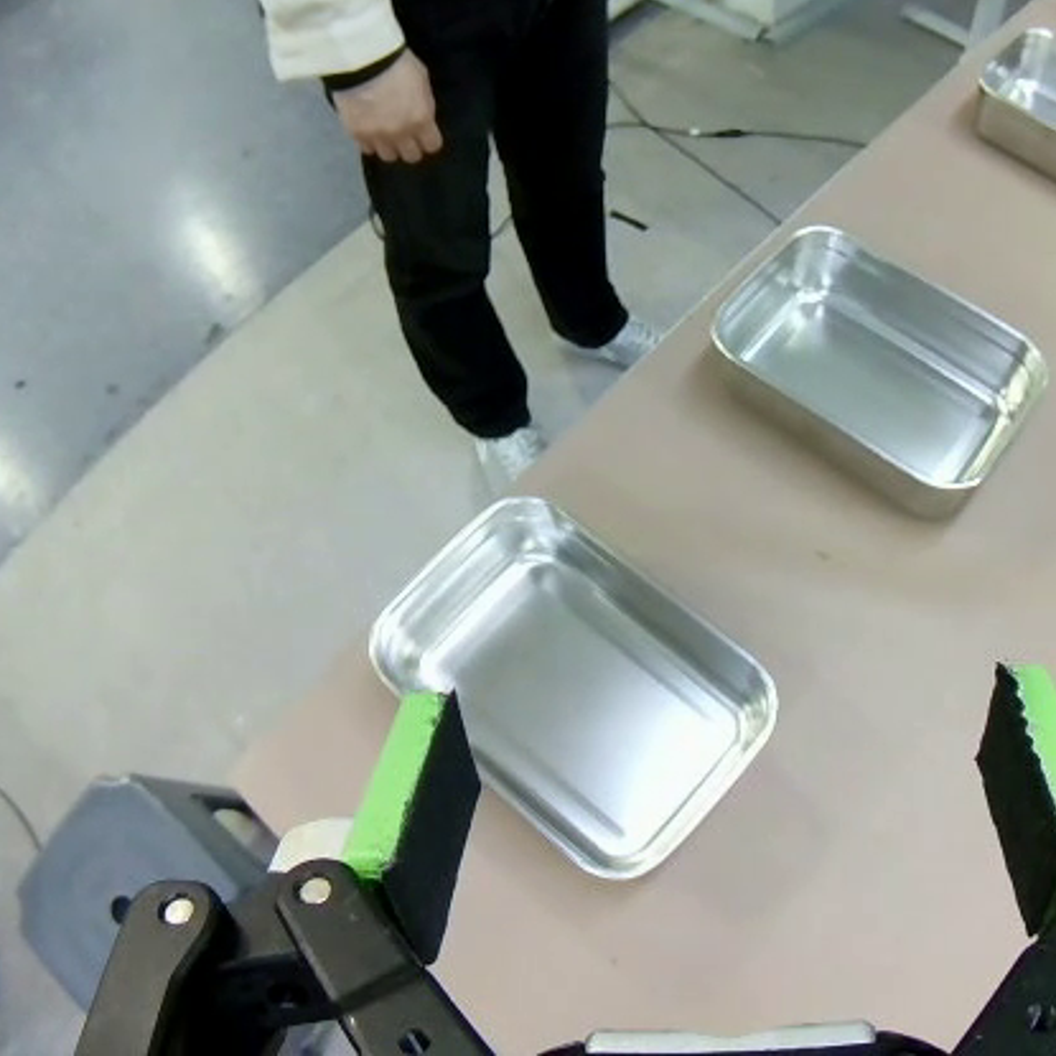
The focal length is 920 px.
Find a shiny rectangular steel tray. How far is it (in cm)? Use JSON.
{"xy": [617, 713], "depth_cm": 47.2}
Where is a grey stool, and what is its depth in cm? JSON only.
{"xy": [136, 833], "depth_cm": 85.4}
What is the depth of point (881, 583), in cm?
51.3
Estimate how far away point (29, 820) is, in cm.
128.6
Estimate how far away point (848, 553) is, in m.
0.522
